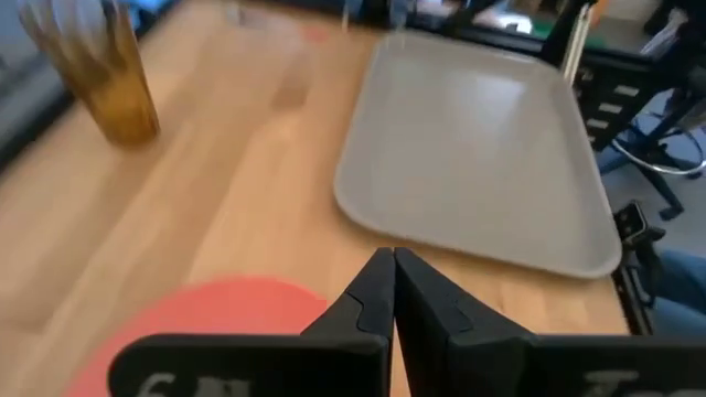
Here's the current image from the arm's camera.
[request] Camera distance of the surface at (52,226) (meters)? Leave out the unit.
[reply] 0.367
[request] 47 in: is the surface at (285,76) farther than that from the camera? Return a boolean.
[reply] false
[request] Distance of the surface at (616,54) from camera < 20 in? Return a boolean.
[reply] false
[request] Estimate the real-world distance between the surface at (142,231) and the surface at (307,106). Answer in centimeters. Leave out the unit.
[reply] 27.9
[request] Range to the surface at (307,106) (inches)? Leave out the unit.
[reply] 20.9
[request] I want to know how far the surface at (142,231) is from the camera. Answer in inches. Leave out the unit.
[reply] 14.9
